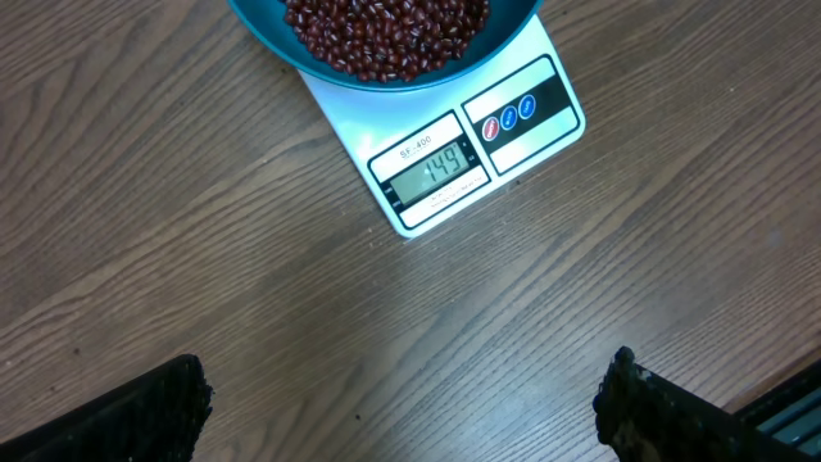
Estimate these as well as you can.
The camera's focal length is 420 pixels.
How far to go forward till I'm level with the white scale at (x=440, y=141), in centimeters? roughly 21 cm
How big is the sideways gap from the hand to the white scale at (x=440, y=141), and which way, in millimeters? right by 19 mm
